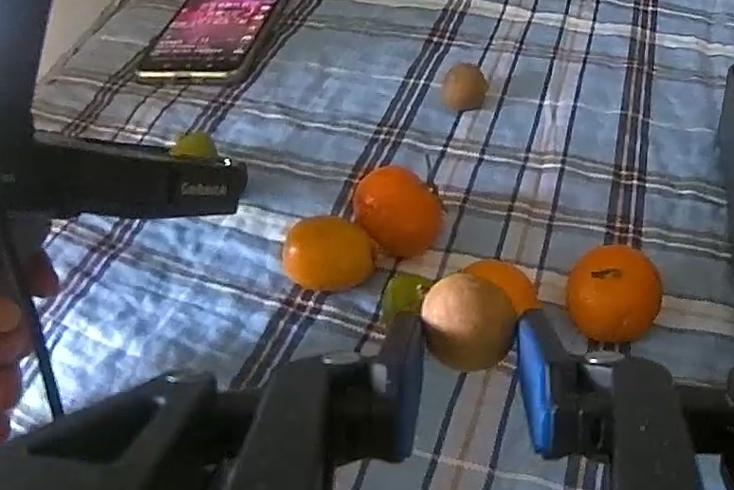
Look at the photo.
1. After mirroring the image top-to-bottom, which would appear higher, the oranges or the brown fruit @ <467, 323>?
The brown fruit
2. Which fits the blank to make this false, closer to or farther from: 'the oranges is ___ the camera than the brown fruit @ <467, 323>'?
Closer to
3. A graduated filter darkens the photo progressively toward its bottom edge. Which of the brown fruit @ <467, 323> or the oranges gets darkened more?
The brown fruit
